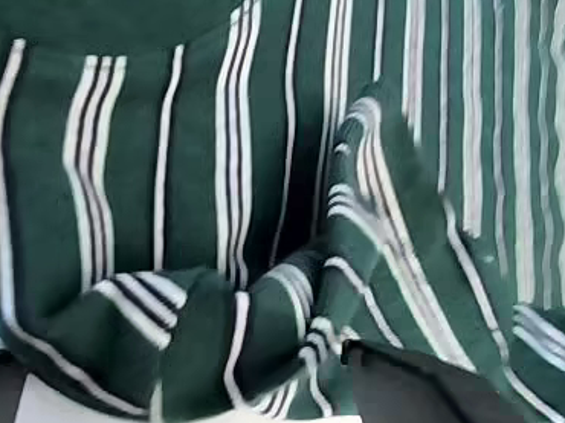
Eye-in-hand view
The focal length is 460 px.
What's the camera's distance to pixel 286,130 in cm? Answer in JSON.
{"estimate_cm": 14.8}
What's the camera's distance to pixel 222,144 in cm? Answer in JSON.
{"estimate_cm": 13.4}
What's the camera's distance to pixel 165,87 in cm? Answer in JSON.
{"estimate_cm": 12.7}
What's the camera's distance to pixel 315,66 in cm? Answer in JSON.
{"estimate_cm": 16.1}
